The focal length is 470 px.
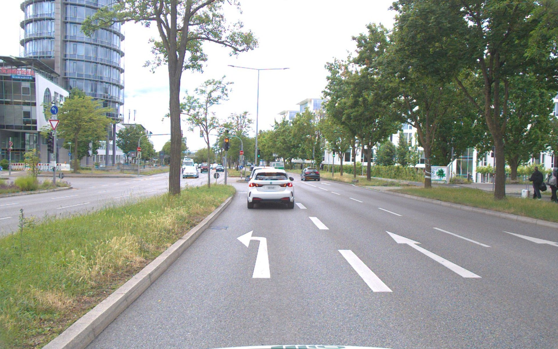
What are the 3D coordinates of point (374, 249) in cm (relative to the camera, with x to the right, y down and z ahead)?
(171, 140, 885)

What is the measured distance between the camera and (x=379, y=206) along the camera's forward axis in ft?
62.2

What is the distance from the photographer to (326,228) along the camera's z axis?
39.3 feet

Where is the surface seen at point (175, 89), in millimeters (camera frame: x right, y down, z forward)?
(-3942, -2840, 17029)

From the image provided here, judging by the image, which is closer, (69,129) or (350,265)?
(350,265)

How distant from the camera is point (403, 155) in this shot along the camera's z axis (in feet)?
235

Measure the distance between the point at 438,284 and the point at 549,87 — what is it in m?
12.4

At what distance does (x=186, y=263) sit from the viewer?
7555 mm

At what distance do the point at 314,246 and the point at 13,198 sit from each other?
67.6 ft

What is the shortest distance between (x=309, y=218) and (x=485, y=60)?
389 inches

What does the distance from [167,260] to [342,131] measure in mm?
43328

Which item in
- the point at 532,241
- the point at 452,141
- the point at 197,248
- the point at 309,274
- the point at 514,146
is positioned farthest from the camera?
the point at 452,141

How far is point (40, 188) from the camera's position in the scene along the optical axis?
98.0 feet

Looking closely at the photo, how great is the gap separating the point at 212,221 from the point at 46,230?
15.8ft

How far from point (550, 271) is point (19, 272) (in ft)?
23.7

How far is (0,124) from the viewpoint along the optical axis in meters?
73.3

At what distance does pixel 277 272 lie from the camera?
691 centimetres

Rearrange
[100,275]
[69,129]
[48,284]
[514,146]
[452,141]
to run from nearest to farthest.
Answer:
1. [48,284]
2. [100,275]
3. [514,146]
4. [452,141]
5. [69,129]

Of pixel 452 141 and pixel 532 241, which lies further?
pixel 452 141

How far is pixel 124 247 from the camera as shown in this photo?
22.2 feet

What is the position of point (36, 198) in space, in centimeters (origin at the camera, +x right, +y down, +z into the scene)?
(-1264, 131, 2402)

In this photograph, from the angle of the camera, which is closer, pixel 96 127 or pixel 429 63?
pixel 429 63

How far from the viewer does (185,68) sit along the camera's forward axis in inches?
716
